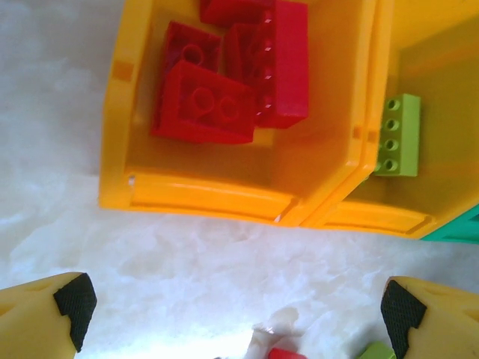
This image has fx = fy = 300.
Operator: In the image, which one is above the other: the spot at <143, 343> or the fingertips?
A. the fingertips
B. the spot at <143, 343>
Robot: A
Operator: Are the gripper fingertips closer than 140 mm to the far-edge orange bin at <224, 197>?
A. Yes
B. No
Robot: A
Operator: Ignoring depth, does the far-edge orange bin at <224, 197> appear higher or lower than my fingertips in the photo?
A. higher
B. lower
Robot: A
